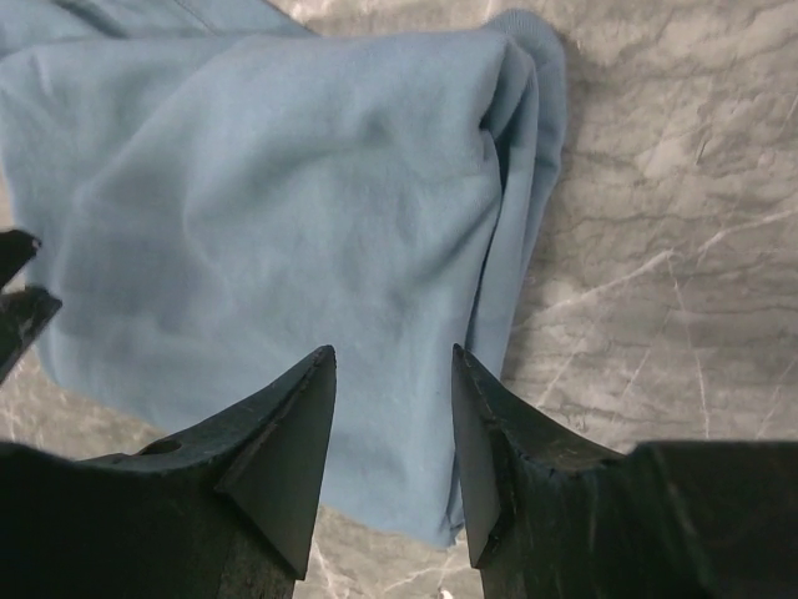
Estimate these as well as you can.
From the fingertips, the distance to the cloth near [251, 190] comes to 3 inches.
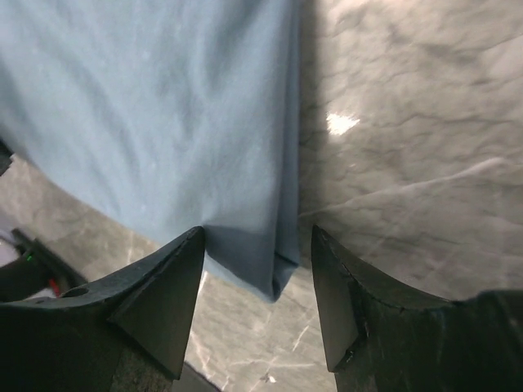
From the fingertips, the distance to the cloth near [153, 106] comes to 3 inches.
